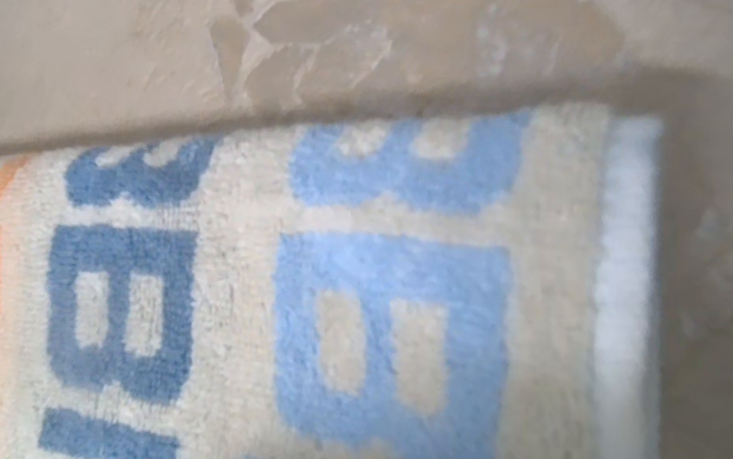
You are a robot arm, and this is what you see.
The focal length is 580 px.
Operator: Pixel (346, 400) is how far from the camera (cm)?
Robot: 10.0 cm
Operator: What's the distance from my viewpoint to pixel (23, 6) (cm)?
Robot: 19.3 cm
Operator: Distance from camera to pixel (514, 137): does it exceed 5 cm? Answer yes or no.
Robot: Yes
